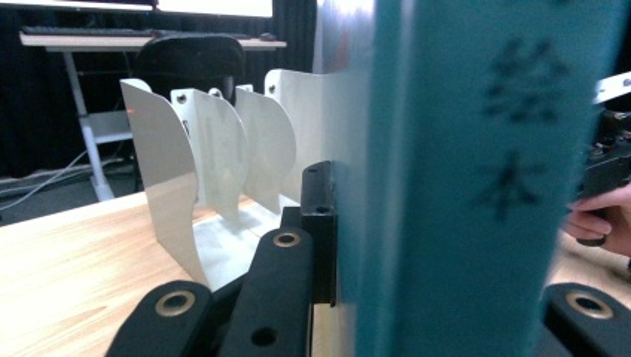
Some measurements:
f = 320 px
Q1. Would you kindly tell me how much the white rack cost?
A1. I can't tell its price from the photo.

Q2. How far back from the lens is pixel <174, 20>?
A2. 1.63 m

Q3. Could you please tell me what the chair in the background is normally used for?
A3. Sitting on.

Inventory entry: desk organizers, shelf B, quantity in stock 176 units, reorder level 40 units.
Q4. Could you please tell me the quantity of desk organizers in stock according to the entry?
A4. The entry lists 176 units in stock.

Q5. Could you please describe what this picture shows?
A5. A black gripper is holding a teal object with dark characters on it, close to the camera, beside a white rack with upright dividers on a light wooden table, with a desk and a chair in the background and part of a hand at the right.

